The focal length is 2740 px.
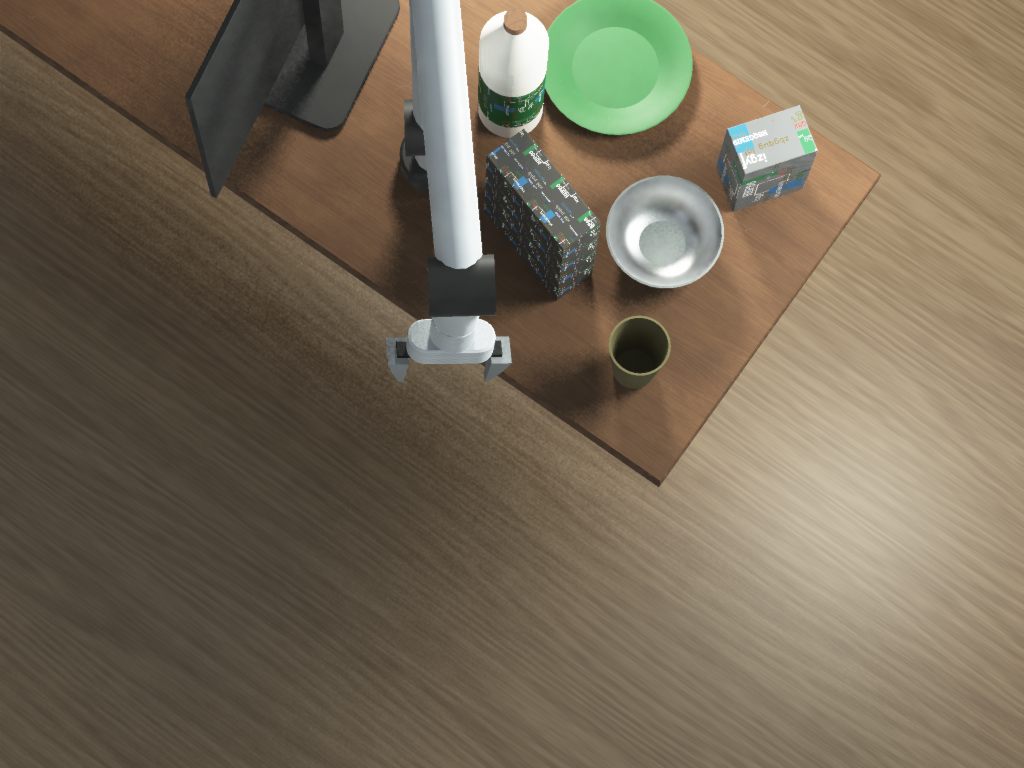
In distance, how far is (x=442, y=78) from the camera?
10.583 feet

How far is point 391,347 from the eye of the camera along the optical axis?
3.406 metres

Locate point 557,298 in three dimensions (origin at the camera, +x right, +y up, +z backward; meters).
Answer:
(0.060, 0.113, -3.619)

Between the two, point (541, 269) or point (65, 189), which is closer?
point (541, 269)

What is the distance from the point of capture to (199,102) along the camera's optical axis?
3.210 meters

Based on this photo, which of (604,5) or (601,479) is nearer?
(604,5)

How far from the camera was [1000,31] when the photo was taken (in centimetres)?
456.0

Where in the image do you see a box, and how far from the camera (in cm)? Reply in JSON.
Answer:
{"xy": [540, 214], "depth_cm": 342.2}

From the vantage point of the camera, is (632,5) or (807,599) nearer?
(632,5)

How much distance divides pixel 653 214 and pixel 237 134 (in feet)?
1.886

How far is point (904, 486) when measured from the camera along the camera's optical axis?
14.302 ft

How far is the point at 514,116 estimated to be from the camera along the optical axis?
141.96 inches

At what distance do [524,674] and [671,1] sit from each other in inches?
45.45

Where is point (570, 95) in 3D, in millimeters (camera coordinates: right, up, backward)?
(79, 389, -3692)

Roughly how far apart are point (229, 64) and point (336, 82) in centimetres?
42.9

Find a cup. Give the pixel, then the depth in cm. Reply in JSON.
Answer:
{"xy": [638, 350], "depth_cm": 361.0}

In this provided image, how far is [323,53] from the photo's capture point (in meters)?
3.649

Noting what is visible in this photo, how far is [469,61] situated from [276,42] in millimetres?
344

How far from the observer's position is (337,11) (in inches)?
142.08
